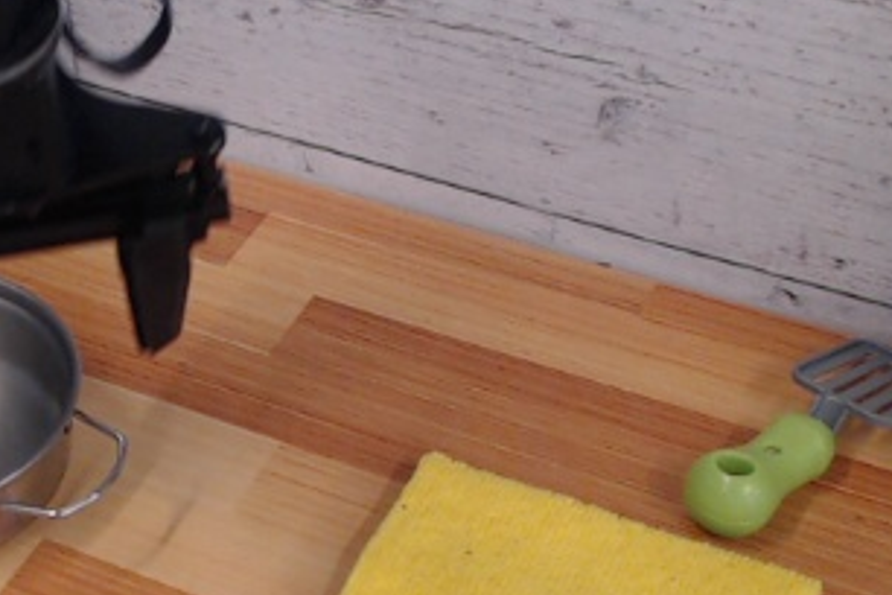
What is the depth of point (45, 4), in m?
0.376
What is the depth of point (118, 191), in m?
0.430
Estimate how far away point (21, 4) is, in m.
0.367
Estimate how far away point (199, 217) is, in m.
0.433
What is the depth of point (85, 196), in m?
0.430
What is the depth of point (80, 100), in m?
0.422
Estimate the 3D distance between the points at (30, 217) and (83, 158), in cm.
2.4
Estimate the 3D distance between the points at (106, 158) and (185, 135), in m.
0.019
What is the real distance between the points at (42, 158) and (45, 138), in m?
0.006
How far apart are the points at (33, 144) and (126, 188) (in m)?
0.040
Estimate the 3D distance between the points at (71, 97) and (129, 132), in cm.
1.9
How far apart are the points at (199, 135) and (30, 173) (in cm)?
4.1
